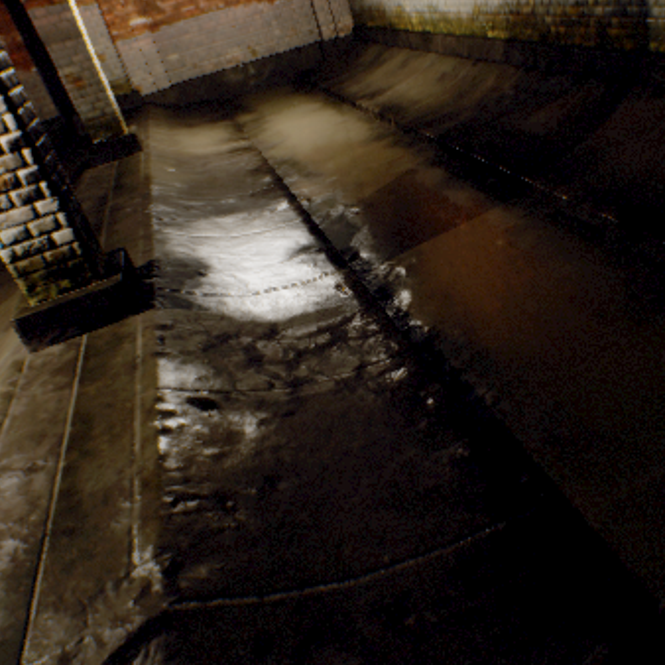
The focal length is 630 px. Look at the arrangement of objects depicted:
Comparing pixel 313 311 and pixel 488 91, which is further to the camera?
pixel 488 91

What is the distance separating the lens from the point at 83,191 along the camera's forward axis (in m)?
7.09

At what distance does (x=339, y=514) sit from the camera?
2.49 metres

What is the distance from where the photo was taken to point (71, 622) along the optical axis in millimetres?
2091

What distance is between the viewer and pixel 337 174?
6824 millimetres

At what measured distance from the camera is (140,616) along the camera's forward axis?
2023 millimetres

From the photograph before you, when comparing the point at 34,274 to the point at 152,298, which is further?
the point at 152,298

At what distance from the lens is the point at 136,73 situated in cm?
1211

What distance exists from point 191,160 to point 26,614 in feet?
22.0

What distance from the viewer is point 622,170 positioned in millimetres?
4455

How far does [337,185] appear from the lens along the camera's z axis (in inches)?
255

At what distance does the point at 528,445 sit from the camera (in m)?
2.74

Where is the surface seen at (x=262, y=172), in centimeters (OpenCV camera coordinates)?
(-76, -184, 719)

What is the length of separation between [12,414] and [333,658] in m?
2.15

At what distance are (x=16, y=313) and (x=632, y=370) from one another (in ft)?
11.0

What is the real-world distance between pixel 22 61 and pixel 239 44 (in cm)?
401

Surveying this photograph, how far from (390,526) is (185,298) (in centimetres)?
231

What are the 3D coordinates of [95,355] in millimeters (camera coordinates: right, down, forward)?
(-1271, 108, 3614)

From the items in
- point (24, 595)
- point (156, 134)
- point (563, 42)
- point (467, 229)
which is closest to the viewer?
point (24, 595)

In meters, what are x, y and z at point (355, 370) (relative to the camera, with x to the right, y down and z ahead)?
(0.13, 0.19, 3.36)

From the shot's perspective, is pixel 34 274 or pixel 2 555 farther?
pixel 34 274

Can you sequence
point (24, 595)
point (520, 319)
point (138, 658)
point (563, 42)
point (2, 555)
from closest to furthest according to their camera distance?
point (138, 658), point (24, 595), point (2, 555), point (520, 319), point (563, 42)

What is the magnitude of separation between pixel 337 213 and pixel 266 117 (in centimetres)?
548
